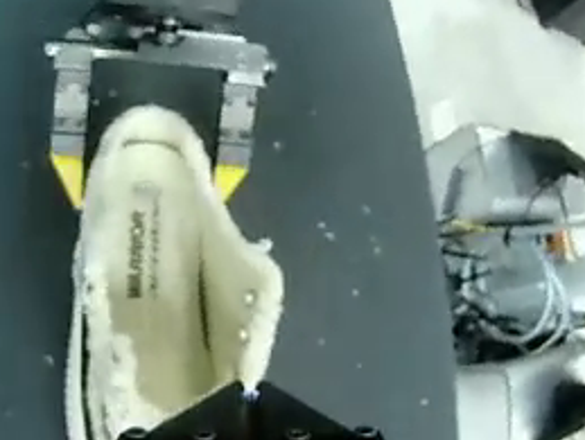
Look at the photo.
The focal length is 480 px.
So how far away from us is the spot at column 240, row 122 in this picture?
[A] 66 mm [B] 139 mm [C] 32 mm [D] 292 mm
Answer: D
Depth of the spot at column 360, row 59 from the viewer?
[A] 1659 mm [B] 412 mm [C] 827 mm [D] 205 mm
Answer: B
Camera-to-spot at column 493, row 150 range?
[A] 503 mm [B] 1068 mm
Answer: B
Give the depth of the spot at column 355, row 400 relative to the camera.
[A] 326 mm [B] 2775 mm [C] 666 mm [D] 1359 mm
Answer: A
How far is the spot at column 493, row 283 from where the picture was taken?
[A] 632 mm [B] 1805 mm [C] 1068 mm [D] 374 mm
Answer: C
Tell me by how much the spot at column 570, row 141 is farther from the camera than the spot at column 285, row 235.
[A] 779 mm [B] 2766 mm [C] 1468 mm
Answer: C
